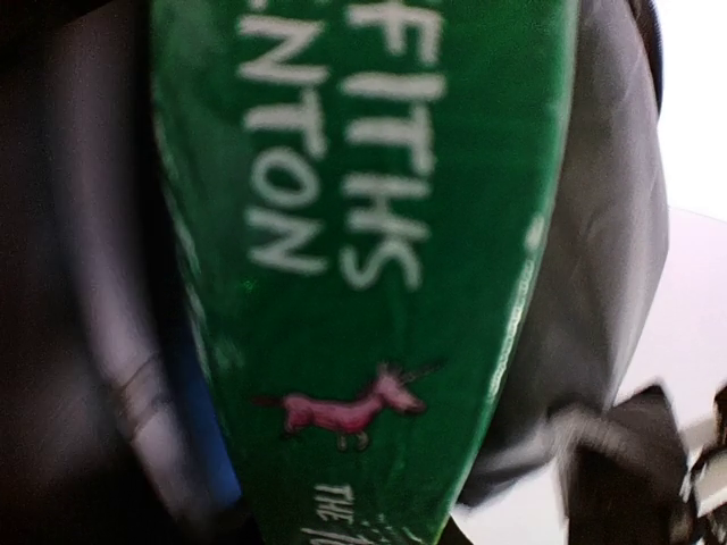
what is distance of the surface at x=603, y=457 to the camera
Measure in millimeters.
Roughly 119mm.

In terms of distance to the camera, which is greater: the surface at x=602, y=453 or the surface at x=677, y=330?
The surface at x=677, y=330.

Which is closer to the camera if you compare the surface at x=511, y=518 and the surface at x=678, y=193?
The surface at x=678, y=193.

Tell me the distance from the camera to the surface at x=662, y=324. Measure in millimeters.
Roughly 546mm.

Could you estimate how far the surface at x=652, y=372 is from the camera, in millimeters?
Roughly 540mm.

